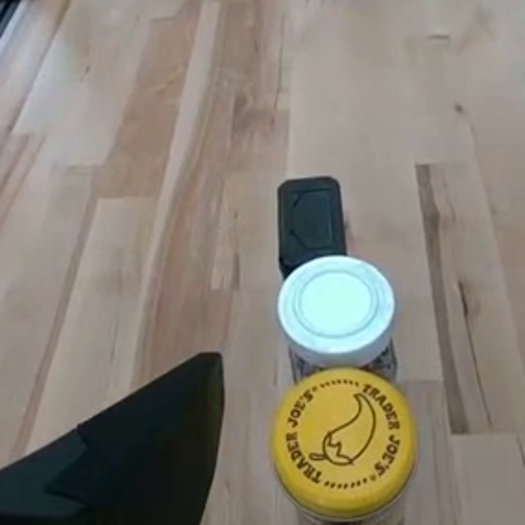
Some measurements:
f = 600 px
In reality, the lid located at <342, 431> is 0.046 metres wide.
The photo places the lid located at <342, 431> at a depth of 0.194 metres.
